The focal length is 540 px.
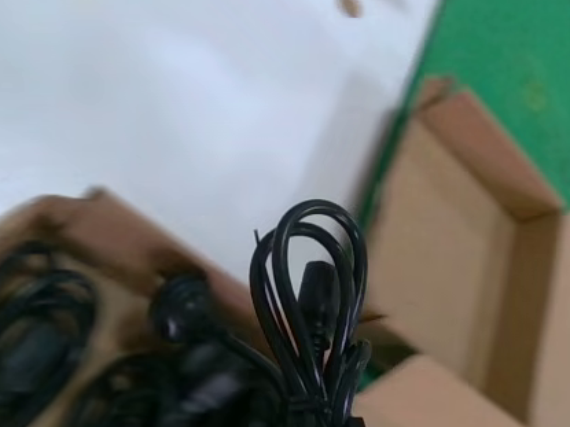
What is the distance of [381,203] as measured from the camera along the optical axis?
1.281 ft

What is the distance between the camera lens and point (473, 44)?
61.8 cm

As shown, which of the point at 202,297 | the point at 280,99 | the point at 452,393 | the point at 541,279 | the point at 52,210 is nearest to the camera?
the point at 52,210

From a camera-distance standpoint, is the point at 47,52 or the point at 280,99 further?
the point at 280,99

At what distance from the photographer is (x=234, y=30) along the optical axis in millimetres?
416

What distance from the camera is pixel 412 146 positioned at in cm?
49.4

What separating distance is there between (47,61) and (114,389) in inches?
7.65

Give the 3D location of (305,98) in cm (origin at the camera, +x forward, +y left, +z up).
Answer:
(44.1, -1.7, 9.3)

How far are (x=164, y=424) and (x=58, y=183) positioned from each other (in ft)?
0.48

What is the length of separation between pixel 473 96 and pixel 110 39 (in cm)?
30.4

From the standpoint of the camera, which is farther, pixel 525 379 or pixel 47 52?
pixel 525 379

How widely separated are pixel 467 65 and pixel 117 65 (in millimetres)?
404

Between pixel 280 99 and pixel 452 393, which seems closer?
pixel 452 393

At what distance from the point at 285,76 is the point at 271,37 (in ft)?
0.11

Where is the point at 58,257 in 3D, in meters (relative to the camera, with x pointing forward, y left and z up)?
(0.283, 0.119, -0.023)

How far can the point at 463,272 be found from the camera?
19.40 inches

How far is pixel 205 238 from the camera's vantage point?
351 mm

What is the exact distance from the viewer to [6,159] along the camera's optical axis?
29.3 cm

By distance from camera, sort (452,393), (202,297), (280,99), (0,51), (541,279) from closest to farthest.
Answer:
(202,297)
(0,51)
(452,393)
(280,99)
(541,279)

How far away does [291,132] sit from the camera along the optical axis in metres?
0.42

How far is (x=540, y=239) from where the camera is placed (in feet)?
1.74

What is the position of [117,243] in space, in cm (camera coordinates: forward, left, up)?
(27.9, 8.6, -1.6)

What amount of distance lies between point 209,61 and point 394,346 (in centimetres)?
24.0
